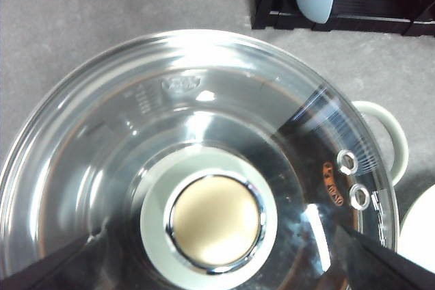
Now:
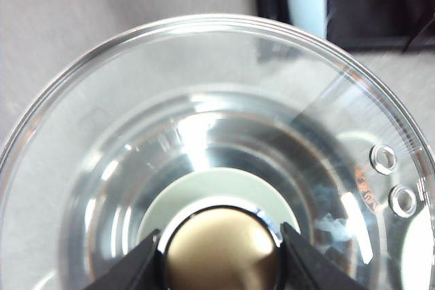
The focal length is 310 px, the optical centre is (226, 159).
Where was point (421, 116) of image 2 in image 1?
[420, 100]
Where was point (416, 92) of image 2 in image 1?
[415, 75]
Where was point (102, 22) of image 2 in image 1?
out of view
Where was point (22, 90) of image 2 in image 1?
out of view
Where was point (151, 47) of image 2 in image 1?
out of view
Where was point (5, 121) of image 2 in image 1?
out of view
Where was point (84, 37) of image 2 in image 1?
out of view
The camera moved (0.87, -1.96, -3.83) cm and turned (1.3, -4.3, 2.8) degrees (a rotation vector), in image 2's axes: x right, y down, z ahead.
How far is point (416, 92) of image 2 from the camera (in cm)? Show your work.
In image 1: (415, 75)
Lens distortion: small
With the camera's turn undone = (415, 75) rotated by (-1.3, 4.3, -2.8) degrees = (443, 68)
Disparity in x = 443 - 416 = 27 px
Pixels from centre = 443 - 226 = 217 px
Depth = (focal length * move right - pixels from centre * move ahead) / disparity = (310 * 0.87 - 217 * (-3.83)) / 27 = (269.7 - (-831.11)) / 27 = 1100.81 / 27 = 40.8 cm
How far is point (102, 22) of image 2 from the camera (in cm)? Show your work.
In image 1: out of view, so can't triangulate
Estimated depth ~ 40.8 cm
